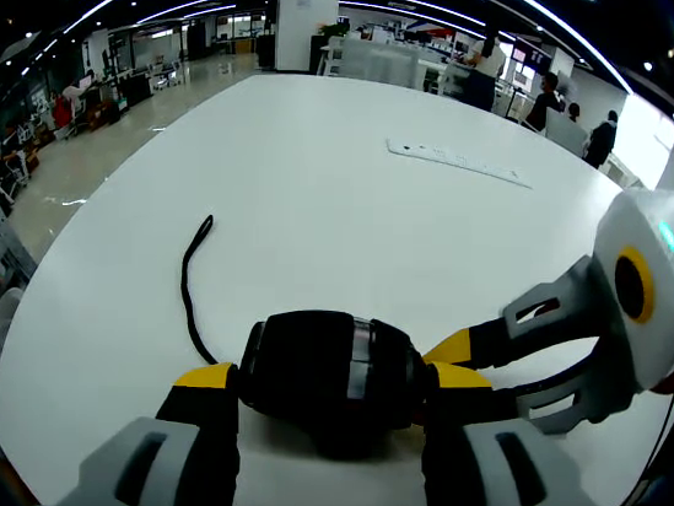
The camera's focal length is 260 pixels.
Taking depth into account, what's the distance between the white table seen at 330,159 and the power strip seen at 458,162? Tell me briefly. -> Around 219 mm, point to point.
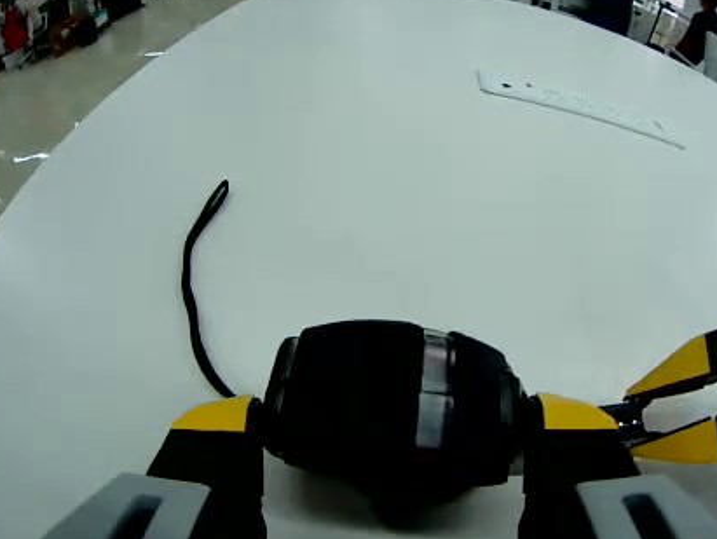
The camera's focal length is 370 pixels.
Taking depth into account, what's the distance between the point at 712,245 and the black tape measure seen at 388,412? Tell me briefly. -> Around 347 mm, point to point.
